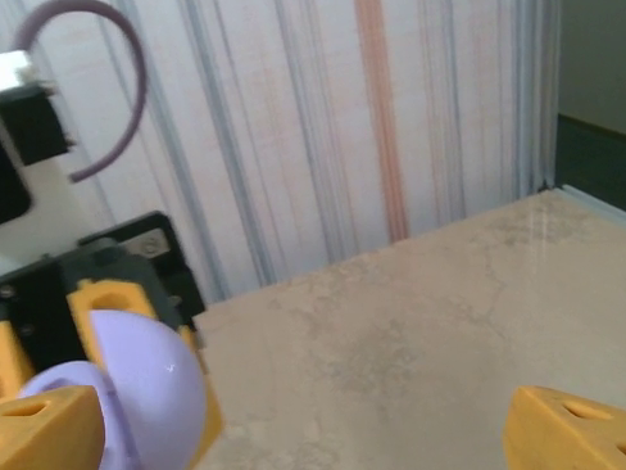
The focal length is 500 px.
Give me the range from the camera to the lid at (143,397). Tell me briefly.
Roughly 3.7 inches from the viewpoint.
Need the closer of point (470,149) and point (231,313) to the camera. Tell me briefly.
That would be point (231,313).
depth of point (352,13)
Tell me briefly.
25.8 inches.
